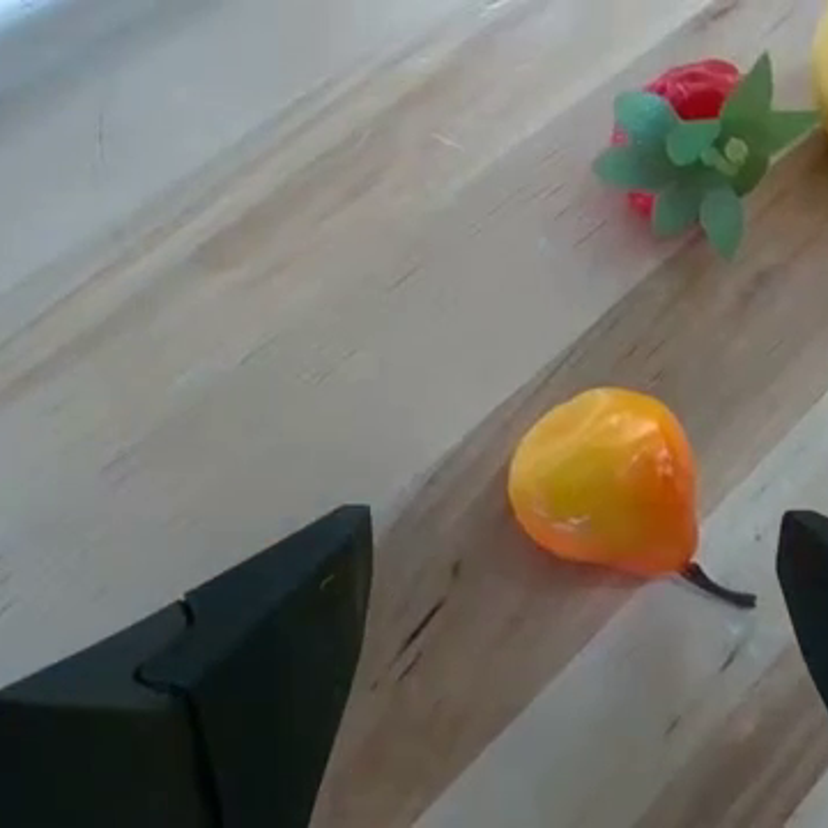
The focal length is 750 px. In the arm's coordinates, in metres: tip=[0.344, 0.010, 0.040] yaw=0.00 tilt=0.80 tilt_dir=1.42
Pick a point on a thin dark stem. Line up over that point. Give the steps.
Thin dark stem: at (741, 599)
Going straight down, the gripper lands at: (544, 585)
Offset right in the picture ≈ 0.035 m
Offset up in the picture ≈ -0.002 m
Picture right, in the arm's axes = (cos(yaw), sin(yaw)) = (cos(0.00), sin(0.00)) = (1.000, 0.000)
Picture up, in the arm's axes = (-sin(yaw), cos(yaw)) = (0.000, 1.000)
Move = offset right * picture right + offset up * picture up = 0.035 * (1.000, 0.000) + (-0.002) * (0.000, 1.000) = (0.035, -0.002) m
Goal = tip + move = (0.344, 0.010) + (0.035, -0.002) = (0.379, 0.008) m
Length of the move = sqrt(0.035^2 + (-0.002)^2) = 0.035 m
Already lined up (within 0.02 m)? 0.035 >= 0.02, so no
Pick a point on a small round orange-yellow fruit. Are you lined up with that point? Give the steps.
Small round orange-yellow fruit: at (603, 472)
Going straight down, the gripper lands at: (544, 585)
Offset right in the picture ≈ 0.006 m
Offset up in the picture ≈ 0.013 m
Picture right, in the arm's axes = (cos(yaw), sin(yaw)) = (cos(0.00), sin(0.00)) = (1.000, 0.000)
Picture up, in the arm's axes = (-sin(yaw), cos(yaw)) = (0.000, 1.000)
Move = offset right * picture right + offset up * picture up = 0.006 * (1.000, 0.000) + 0.013 * (0.000, 1.000) = (0.006, 0.013) m
Goal = tip + move = (0.344, 0.010) + (0.006, 0.013) = (0.350, 0.023) m
Length of the move = sqrt(0.006^2 + 0.013^2) = 0.014 m
Lined up (within 0.02 m)? 0.014 < 0.02, so yes
